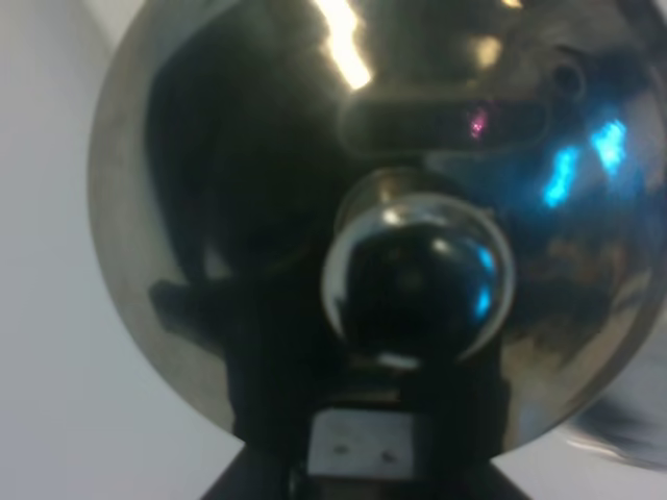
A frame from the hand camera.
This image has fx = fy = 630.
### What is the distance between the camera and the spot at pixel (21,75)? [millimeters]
332 mm

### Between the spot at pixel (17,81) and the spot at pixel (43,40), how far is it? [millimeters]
26 mm

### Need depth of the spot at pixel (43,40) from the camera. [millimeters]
330 mm

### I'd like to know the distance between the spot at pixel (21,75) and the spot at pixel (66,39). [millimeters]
31 mm

